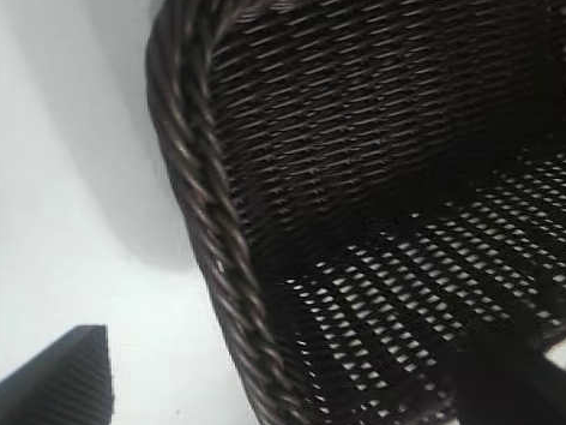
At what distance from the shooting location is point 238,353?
0.200 meters

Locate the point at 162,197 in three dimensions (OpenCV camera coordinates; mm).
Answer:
(-57, -7, 294)

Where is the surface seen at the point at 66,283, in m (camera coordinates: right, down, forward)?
(-0.100, 0.033, 0.287)

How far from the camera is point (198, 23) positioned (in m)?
0.168

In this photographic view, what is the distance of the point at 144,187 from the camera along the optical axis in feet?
0.945

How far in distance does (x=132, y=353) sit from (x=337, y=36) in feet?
0.612

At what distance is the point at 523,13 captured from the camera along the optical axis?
1.123 ft

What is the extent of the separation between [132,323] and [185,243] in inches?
1.88

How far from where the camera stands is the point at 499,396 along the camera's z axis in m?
0.107

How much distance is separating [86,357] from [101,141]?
0.625ft

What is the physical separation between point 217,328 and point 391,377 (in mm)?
102

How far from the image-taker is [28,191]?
0.879 ft

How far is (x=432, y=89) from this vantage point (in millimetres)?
331

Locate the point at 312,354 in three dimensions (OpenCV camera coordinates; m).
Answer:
(0.013, 0.064, 0.278)

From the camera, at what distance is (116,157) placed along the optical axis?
278mm

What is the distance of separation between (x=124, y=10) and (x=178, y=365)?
0.582 feet

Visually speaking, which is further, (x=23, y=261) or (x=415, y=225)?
(x=415, y=225)

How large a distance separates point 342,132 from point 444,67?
0.225 ft

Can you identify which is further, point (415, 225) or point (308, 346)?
point (415, 225)

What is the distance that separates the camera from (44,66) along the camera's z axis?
0.841ft
